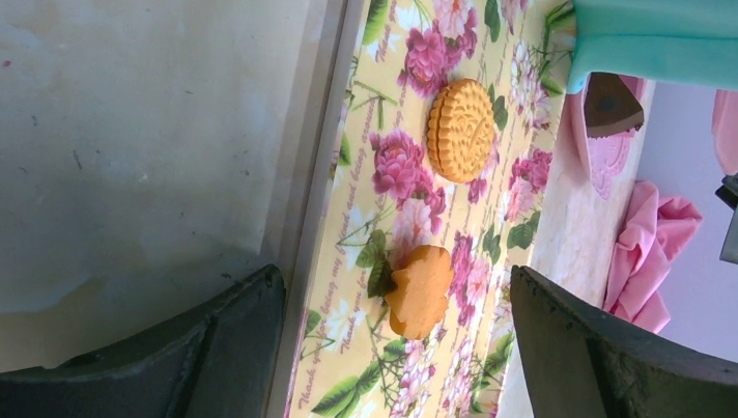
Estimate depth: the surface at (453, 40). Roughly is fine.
around 21 centimeters

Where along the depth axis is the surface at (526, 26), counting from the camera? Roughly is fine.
around 27 centimeters

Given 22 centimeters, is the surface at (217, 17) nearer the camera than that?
yes

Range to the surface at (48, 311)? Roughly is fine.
around 10 centimeters

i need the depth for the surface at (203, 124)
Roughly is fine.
around 13 centimeters

